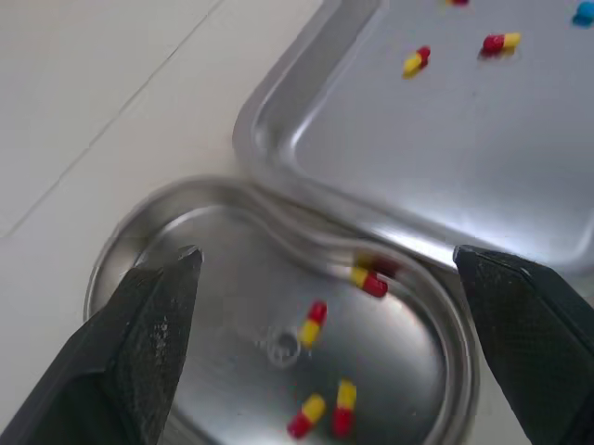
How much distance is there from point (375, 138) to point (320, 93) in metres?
0.052

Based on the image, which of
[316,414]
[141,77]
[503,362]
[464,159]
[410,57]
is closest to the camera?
[503,362]

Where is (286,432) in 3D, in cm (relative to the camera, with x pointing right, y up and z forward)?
(-0.5, -9.1, 15.6)

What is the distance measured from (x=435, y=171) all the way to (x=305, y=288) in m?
0.093

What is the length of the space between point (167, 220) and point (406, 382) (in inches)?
5.79

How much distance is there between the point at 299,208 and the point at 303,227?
0.011 meters

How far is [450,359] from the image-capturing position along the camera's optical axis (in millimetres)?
140

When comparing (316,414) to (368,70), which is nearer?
(316,414)

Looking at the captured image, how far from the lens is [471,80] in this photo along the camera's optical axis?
216mm

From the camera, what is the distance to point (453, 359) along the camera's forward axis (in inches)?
5.47

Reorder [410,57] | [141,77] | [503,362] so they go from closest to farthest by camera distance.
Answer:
[503,362] < [410,57] < [141,77]

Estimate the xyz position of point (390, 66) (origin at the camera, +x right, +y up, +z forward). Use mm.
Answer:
(60, 103, 237)

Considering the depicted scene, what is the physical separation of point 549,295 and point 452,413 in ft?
0.277

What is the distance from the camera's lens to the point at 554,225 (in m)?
0.168

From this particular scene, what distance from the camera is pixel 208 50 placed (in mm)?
292

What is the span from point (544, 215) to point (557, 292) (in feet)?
0.410

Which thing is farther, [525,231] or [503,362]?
[525,231]

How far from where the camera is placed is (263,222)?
186 millimetres

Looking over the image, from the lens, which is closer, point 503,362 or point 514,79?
point 503,362

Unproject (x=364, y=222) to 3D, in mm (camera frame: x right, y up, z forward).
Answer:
(30, 0, 167)

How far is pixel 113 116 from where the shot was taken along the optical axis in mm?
281

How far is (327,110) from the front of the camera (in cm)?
23.2

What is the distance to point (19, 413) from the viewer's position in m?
0.053
